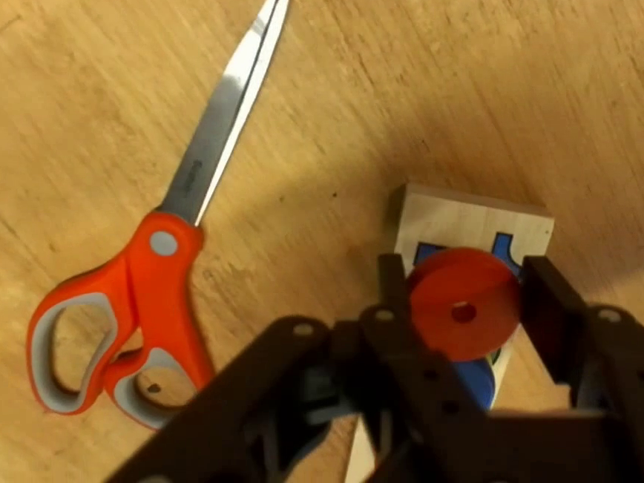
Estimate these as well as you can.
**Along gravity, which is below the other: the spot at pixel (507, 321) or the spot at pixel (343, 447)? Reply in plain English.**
It's the spot at pixel (343, 447).

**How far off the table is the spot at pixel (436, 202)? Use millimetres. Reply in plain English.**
Its height is 16 mm.

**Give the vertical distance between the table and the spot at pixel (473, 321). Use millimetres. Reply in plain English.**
It's 51 mm up.

